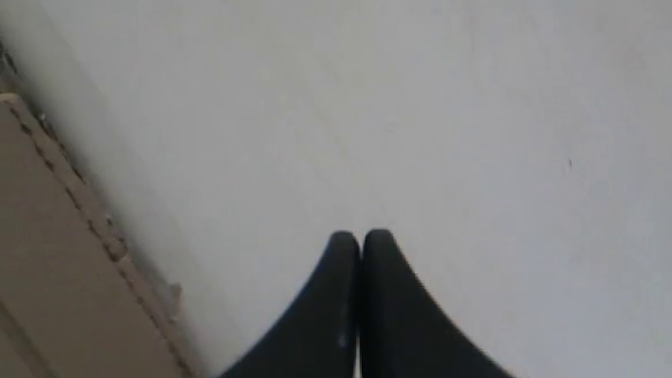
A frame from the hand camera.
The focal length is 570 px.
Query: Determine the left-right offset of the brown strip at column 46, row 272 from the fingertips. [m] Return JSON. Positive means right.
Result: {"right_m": -0.131}
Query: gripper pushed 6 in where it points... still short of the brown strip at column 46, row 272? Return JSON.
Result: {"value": false}
